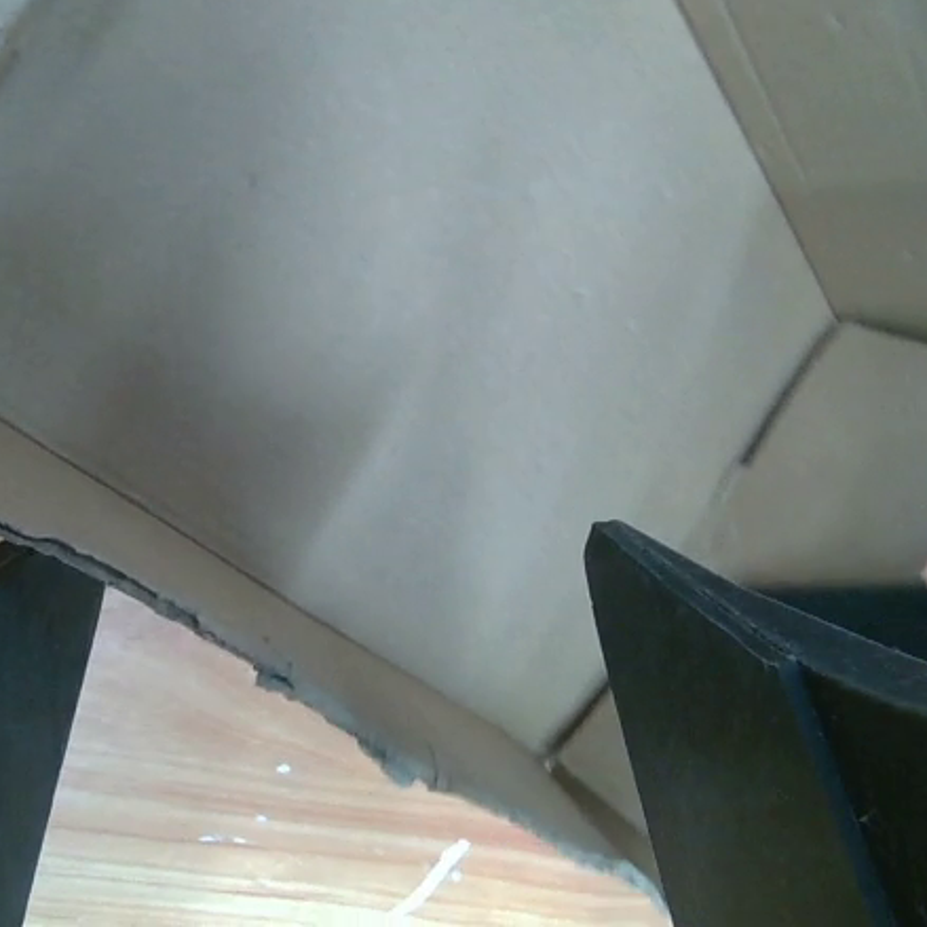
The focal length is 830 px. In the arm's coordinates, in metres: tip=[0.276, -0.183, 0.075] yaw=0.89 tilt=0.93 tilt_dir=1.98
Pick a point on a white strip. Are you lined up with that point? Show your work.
White strip: pixel (452, 854)
Going straight down, the gripper lands at: (242, 491)
Error right in the picture ≈ 0.084 m
Error up in the picture ≈ -0.125 m
Picture right, in the arm's axes = (cos(yaw), sin(yaw)) = (cos(0.89), sin(0.89)) = (0.629, 0.777)
Picture up, in the arm's axes = (-sin(yaw), cos(yaw)) = (-0.777, 0.629)
Move = error right × picture right + error up × picture up = 0.084 × (0.629, 0.777) + (-0.125) × (-0.777, 0.629) = (0.150, -0.013) m
New position = tip + move = (0.276, -0.183) + (0.150, -0.013) = (0.426, -0.196) m
Distance to move = √(0.150² + (-0.013)²) = 0.151 m
Lined up (within 0.02 m)? 0.151 ≥ 0.02, so no
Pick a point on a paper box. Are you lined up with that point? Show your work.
Paper box: pixel (284, 267)
Going straight down, the gripper lands at: (242, 491)
Error right in the picture ≈ 0.007 m
Error up in the picture ≈ 0.050 m
Picture right, in the arm's axes = (cos(yaw), sin(yaw)) = (cos(0.89), sin(0.89)) = (0.629, 0.777)
Picture up, in the arm's axes = (-sin(yaw), cos(yaw)) = (-0.777, 0.629)
Move = error right × picture right + error up × picture up = 0.007 × (0.629, 0.777) + 0.050 × (-0.777, 0.629) = (-0.034, 0.037) m
New position = tip + move = (0.276, -0.183) + (-0.034, 0.037) = (0.242, -0.146) m
Distance to move = √((-0.034)² + 0.037²) = 0.050 m
Lined up (within 0.02 m)? 0.050 ≥ 0.02, so no
